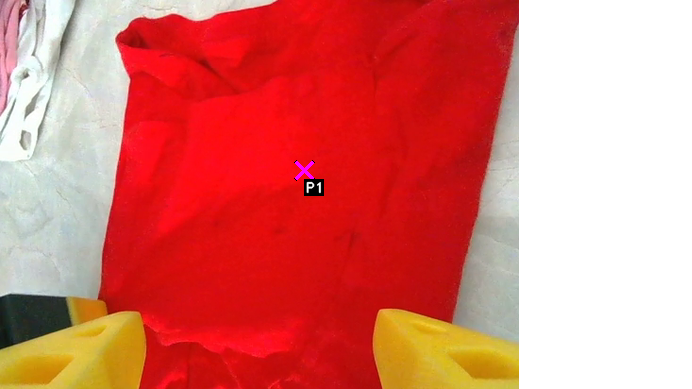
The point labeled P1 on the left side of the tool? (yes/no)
No.
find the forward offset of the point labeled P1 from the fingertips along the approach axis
About 12.6 cm.
